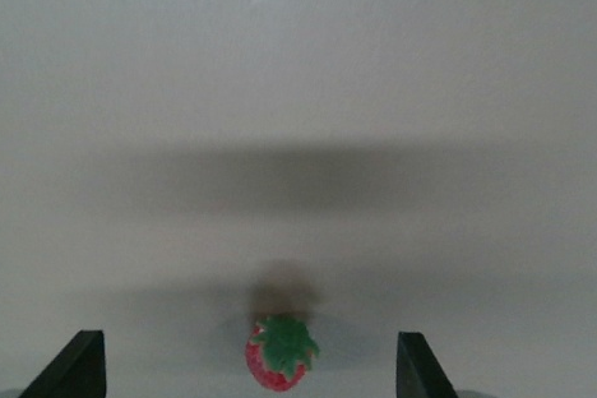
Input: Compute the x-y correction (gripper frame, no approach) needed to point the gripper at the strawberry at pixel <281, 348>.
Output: Right: 9 millimetres / down: 23 millimetres.
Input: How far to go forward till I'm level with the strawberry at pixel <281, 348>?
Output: Roughly 42 millimetres.
